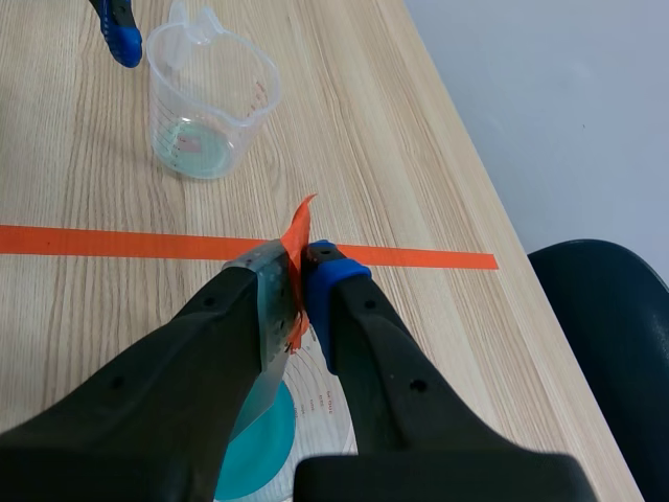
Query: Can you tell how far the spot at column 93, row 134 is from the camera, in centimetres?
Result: 31.1
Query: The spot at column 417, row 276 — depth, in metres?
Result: 0.398
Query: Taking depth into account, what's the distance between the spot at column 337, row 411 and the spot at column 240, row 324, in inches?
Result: 8.7
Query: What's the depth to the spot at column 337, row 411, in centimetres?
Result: 29.0
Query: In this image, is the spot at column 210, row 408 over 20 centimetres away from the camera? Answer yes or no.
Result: No
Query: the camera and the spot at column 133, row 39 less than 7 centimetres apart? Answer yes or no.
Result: No
